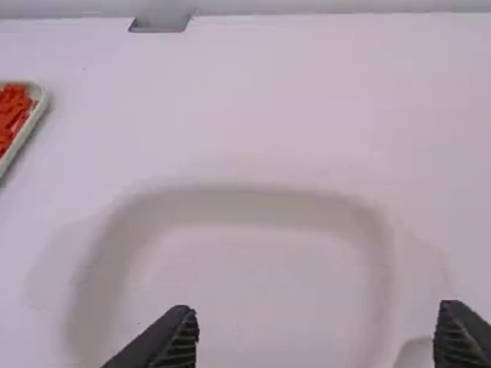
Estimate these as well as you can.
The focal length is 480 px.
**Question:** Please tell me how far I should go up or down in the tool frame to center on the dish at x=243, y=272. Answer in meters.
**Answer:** The up/down offset of the dish at x=243, y=272 from the tool axis, in the gripper's frame, is 0.132 m down.

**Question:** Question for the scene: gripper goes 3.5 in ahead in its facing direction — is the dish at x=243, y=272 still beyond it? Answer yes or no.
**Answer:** Yes.

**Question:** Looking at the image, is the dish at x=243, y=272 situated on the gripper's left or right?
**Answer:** The answer is left.

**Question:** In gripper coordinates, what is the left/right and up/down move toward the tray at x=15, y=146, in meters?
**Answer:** Shift 0.252 m to the left and 0.092 m down.

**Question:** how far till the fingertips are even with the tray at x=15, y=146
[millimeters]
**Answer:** That'd be 284 mm.

